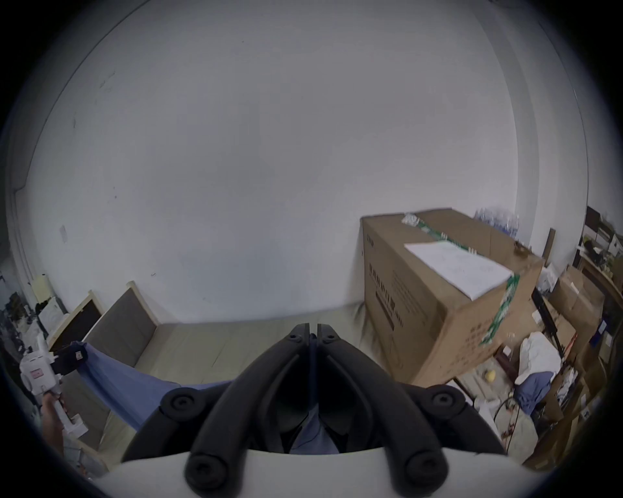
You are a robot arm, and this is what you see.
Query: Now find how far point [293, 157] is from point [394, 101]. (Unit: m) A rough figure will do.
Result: 0.54 metres
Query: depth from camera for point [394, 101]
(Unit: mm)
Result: 599 millimetres
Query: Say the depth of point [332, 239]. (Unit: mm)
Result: 868 millimetres
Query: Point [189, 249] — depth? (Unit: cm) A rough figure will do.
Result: 83 centimetres
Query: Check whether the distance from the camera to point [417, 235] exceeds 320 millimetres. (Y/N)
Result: Y
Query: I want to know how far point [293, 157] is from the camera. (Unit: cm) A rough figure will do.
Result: 70 centimetres
